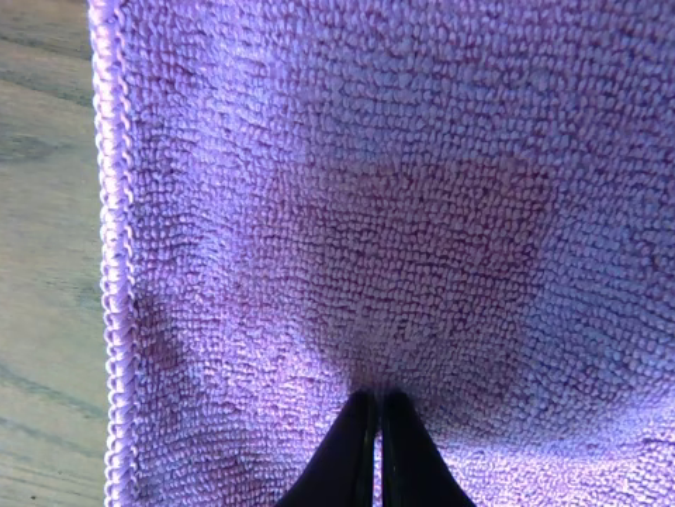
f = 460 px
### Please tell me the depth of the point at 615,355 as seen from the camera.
6.9 centimetres

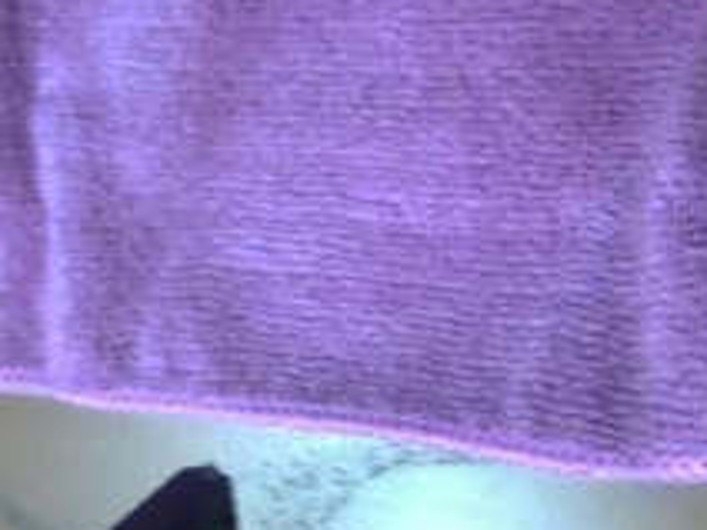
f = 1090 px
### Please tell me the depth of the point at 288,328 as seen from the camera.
19.7 centimetres

